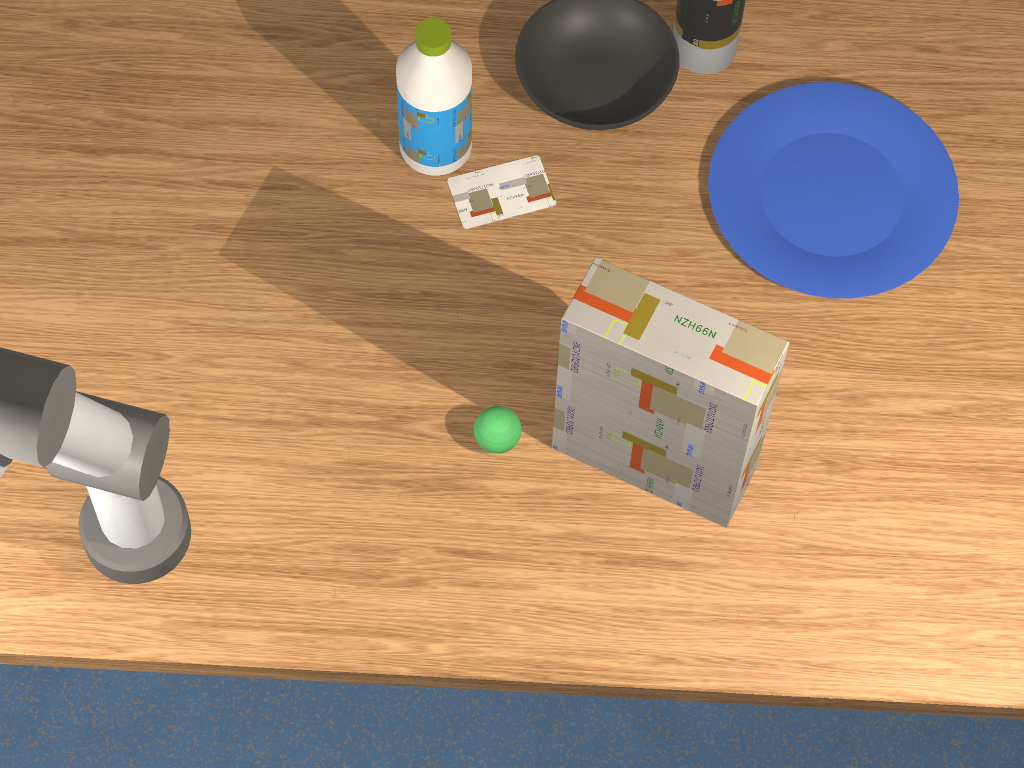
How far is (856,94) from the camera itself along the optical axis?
7.110ft

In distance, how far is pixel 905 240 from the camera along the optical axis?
2.106m

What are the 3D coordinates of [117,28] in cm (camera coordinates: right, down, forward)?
(-36.1, -32.5, 220.2)

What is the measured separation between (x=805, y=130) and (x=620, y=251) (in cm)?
20.8

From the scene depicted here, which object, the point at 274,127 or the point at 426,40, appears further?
the point at 274,127

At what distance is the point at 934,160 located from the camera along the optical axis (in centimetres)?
213.9

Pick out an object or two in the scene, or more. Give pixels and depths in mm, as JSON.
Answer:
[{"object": "card", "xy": [501, 192], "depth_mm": 2131}, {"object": "box", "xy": [664, 391], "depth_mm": 1834}]

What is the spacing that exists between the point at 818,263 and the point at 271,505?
1.703 ft

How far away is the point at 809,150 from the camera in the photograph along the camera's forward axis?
7.059 ft

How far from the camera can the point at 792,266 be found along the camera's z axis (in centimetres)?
209.1

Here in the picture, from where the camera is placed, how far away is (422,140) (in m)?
2.089

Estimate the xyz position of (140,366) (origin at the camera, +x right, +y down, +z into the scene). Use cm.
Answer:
(-31.6, -1.5, 205.1)

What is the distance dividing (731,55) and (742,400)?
19.83 inches

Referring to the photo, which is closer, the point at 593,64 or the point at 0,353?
the point at 0,353

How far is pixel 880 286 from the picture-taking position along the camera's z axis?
2081mm

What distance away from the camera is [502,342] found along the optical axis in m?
2.067

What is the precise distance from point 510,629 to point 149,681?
1.026m

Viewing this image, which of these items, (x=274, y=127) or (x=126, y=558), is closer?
(x=126, y=558)
